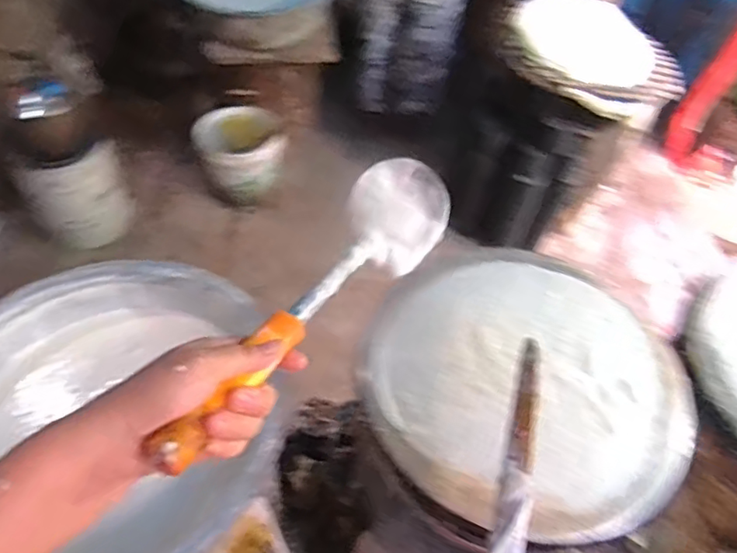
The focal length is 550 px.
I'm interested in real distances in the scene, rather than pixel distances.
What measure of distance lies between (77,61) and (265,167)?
89.7 centimetres

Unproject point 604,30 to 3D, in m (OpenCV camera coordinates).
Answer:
(0.671, -0.699, 1.577)

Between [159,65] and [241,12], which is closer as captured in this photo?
[241,12]

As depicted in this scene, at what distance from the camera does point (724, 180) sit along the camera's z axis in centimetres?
245.9

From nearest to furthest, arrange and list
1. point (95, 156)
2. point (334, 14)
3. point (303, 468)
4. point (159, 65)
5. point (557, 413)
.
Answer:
1. point (557, 413)
2. point (303, 468)
3. point (95, 156)
4. point (334, 14)
5. point (159, 65)

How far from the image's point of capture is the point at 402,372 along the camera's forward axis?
2.180 ft

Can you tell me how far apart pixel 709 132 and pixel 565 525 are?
2.218 m

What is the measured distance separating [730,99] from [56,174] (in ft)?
7.973

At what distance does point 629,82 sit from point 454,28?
0.671 metres

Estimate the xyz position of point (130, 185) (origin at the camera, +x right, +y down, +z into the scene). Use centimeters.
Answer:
(-86.7, -33.3, 202.3)

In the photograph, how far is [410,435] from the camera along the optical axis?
619mm

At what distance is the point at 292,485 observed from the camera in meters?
1.360

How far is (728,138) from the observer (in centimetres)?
238.0

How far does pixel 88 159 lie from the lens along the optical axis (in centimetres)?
165.0

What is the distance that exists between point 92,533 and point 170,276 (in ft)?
1.389

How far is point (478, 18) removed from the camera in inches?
79.65

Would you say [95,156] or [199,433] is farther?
[95,156]

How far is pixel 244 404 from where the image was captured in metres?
0.361

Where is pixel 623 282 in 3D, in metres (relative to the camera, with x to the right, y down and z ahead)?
(0.839, 0.019, 1.828)

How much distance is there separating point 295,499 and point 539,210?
110.1 centimetres

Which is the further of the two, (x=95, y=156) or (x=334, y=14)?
(x=334, y=14)

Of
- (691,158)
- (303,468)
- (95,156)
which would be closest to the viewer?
(303,468)

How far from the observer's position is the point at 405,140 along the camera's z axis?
2.179m
